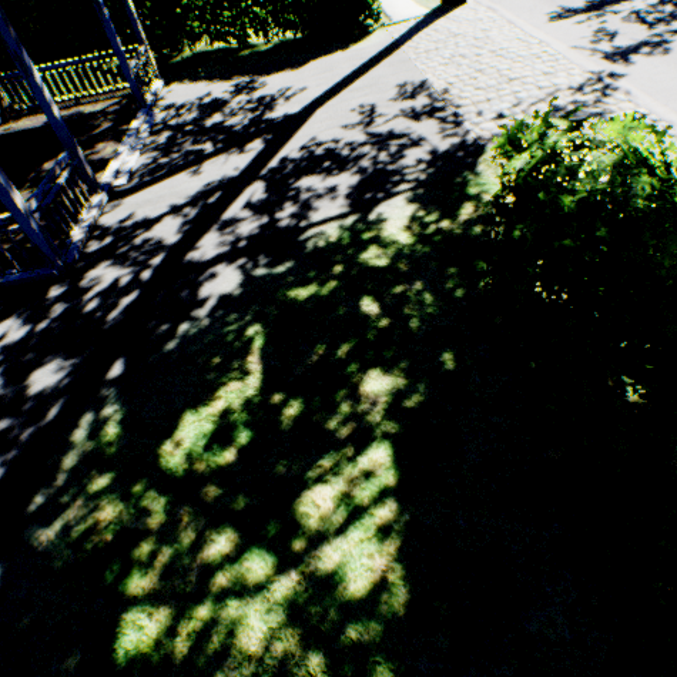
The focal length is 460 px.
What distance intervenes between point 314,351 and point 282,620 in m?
2.89

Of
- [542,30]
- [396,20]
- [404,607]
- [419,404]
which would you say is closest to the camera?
[404,607]

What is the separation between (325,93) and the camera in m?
11.9

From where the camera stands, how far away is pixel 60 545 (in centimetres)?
441

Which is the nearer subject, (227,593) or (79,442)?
(227,593)

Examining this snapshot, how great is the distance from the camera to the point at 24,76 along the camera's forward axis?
764cm

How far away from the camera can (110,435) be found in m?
5.23

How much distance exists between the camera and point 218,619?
3782mm

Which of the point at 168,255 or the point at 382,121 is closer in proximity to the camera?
the point at 168,255

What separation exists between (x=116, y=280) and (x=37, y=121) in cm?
1007

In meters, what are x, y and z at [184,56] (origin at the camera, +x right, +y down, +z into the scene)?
(-5.83, -10.66, 16.91)

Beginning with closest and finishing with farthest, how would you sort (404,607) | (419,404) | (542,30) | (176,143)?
(404,607), (419,404), (176,143), (542,30)

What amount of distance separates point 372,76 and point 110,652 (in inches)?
520

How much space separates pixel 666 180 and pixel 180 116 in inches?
480

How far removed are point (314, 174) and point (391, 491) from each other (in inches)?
259

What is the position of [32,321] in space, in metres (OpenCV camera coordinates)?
(-4.73, -0.27, 6.94)

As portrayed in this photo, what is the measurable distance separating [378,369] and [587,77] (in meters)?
9.19

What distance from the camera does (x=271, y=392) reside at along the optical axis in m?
5.32

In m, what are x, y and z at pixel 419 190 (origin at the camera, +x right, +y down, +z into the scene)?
(1.40, -2.58, 7.91)

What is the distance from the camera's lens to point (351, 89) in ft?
38.9

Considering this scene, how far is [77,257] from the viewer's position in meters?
7.82

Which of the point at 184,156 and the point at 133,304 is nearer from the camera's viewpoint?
the point at 133,304

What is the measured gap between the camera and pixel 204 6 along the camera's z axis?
15.0 m
